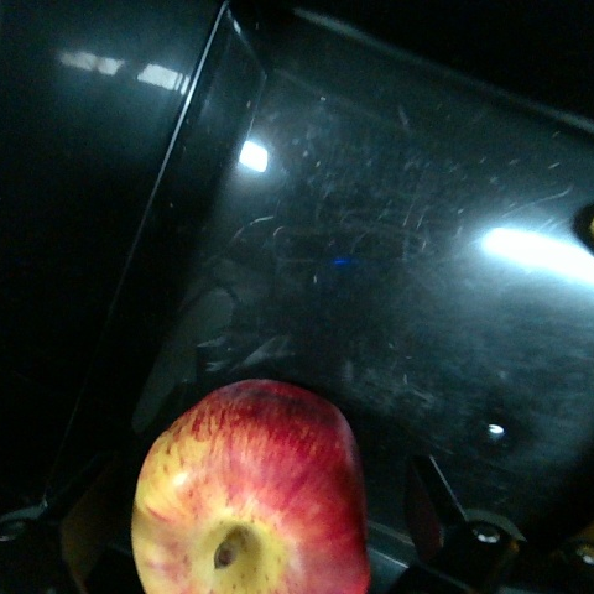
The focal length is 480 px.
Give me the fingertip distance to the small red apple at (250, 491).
About 0.05 m straight-line.
